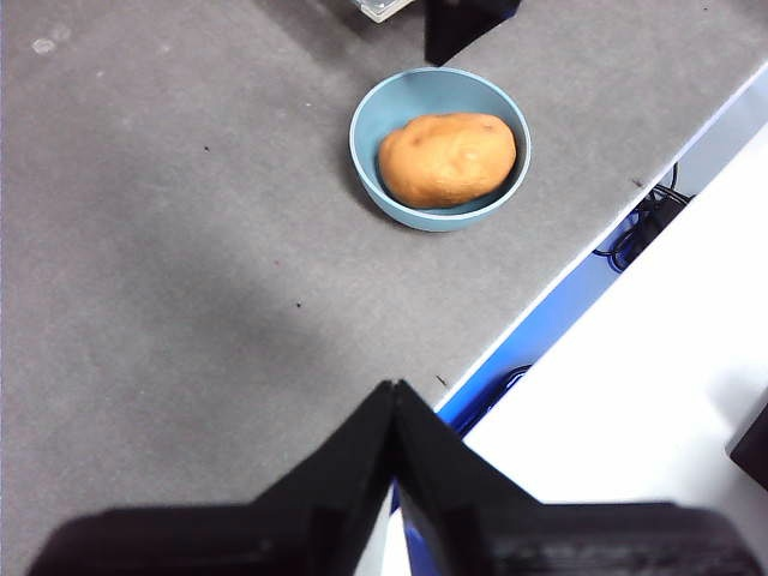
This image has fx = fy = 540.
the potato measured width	0.06 m
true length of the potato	0.09 m
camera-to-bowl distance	0.38 m
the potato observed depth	0.35 m
